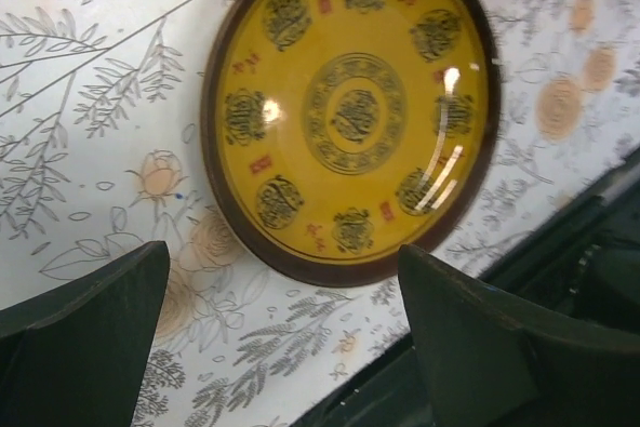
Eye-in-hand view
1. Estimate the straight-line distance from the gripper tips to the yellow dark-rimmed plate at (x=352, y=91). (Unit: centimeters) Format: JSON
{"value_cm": 8.5}
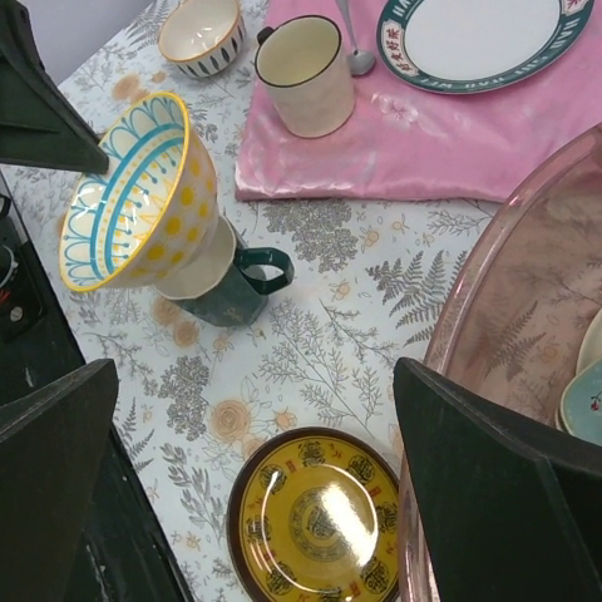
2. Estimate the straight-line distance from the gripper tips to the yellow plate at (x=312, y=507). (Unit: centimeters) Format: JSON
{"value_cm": 29.3}
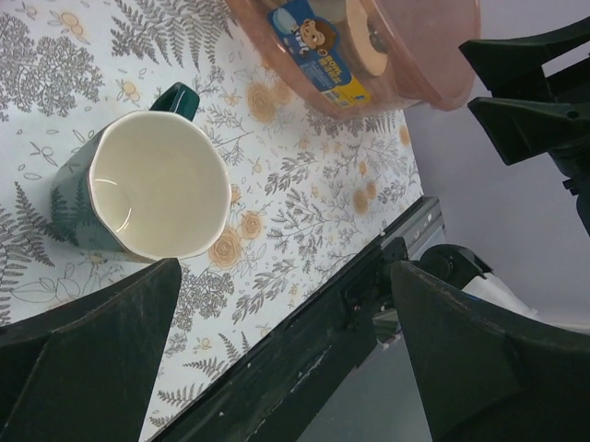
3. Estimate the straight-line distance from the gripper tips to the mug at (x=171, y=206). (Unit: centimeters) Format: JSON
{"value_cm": 13.0}
